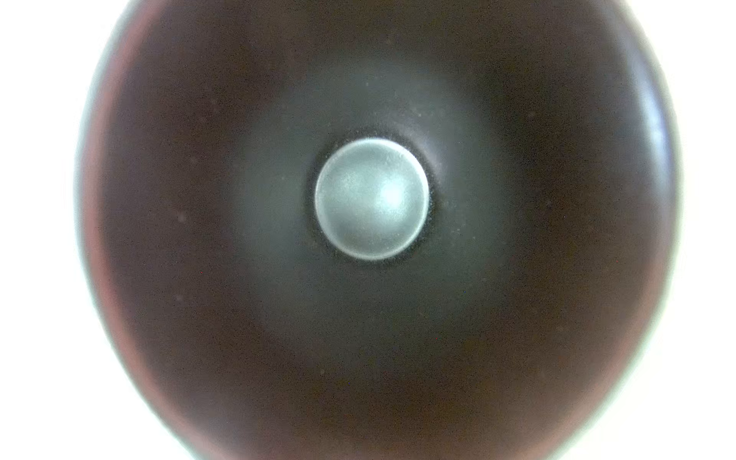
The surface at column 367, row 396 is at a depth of 7.2 centimetres.
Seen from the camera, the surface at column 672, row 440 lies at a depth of 15.4 centimetres.
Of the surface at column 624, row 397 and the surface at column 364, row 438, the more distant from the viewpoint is the surface at column 624, row 397.
